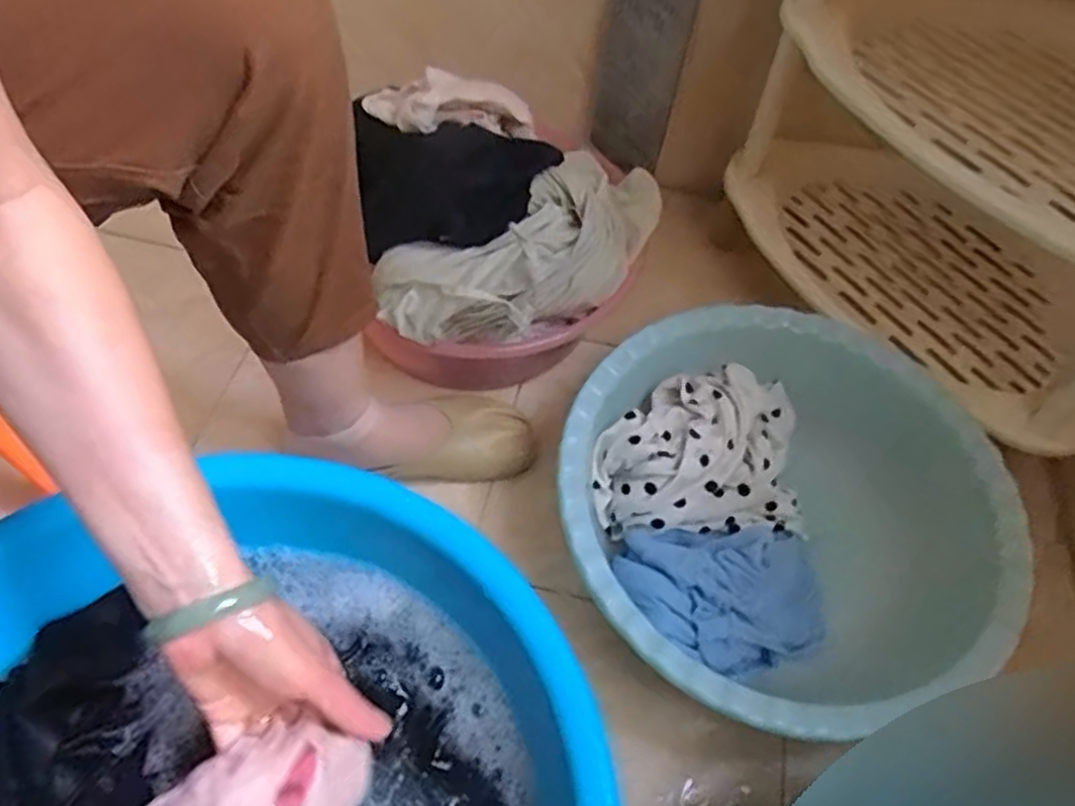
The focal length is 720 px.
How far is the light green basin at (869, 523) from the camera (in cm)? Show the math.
Edge pixels: (563, 523), (1029, 523)
True size ≈ 41.8 cm
Size in pixels = 1029 − 563 = 466 px
Depth = focal length × true size ÷ size in pixels = 720 × 41.8 ÷ 466 = 64.6 cm
